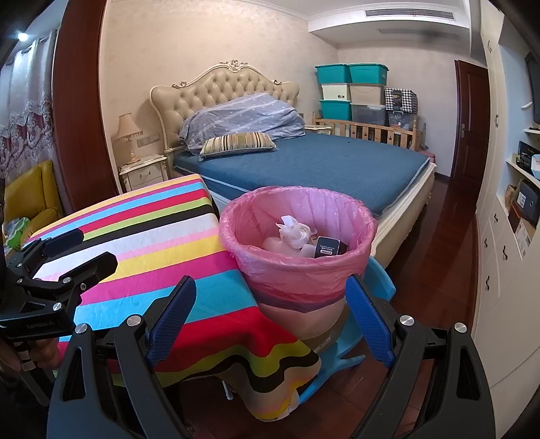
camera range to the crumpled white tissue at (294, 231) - 0.4m
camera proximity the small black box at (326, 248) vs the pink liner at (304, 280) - the pink liner
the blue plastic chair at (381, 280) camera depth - 0.4m
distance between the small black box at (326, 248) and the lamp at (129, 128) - 2.0m
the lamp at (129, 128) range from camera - 1.4m
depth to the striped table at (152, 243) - 0.3m
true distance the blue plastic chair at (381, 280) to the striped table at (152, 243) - 0.5m
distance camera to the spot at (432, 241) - 1.4m
